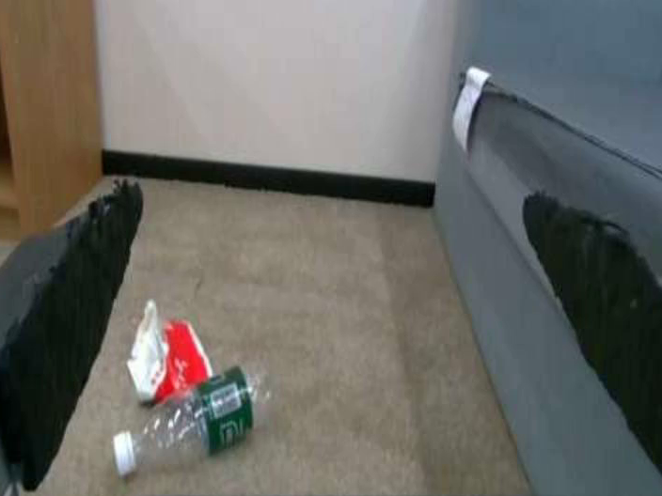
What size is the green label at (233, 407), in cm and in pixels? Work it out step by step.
True size ≈ 5.3 cm
Edges: (204, 414), (251, 404)
Apparent size = √((251 − 204)² + (414 − 404)²) = 48 px
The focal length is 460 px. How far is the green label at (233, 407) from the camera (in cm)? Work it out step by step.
Distance from the camera = focal length × true size ÷ apparent size = 460 × 5.3 ÷ 48 = 50.8 cm
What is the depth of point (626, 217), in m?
0.36
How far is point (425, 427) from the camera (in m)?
0.59
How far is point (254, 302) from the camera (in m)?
0.78
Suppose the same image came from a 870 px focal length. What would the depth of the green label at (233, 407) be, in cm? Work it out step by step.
Distance from the camera = focal length × true size ÷ apparent size = 870 × 5.3 ÷ 48 = 96.1 cm
